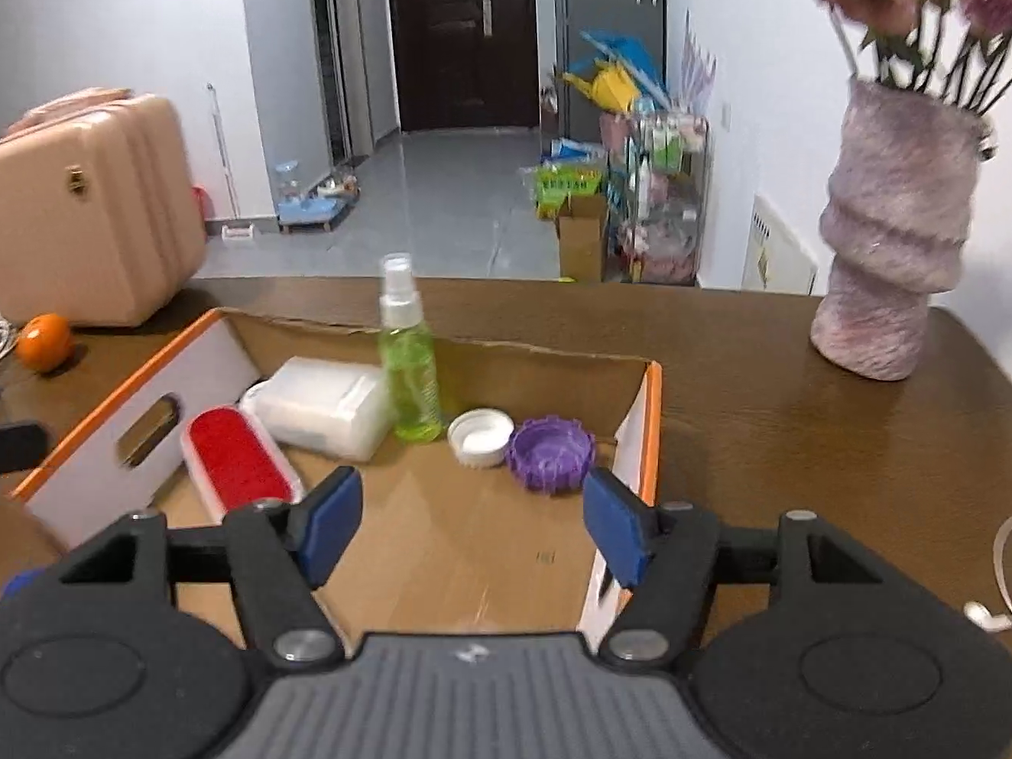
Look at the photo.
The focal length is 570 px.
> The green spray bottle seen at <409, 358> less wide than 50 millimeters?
yes
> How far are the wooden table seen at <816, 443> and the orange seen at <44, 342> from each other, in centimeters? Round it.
Best guess: 69 centimeters.
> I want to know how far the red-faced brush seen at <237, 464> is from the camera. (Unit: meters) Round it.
About 0.32 meters from the camera.
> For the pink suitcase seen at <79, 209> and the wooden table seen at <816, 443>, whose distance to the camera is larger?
The pink suitcase is more distant.
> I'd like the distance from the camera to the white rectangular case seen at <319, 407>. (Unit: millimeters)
356 millimeters.
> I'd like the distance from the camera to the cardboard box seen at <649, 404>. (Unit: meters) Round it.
The depth is 0.30 meters.
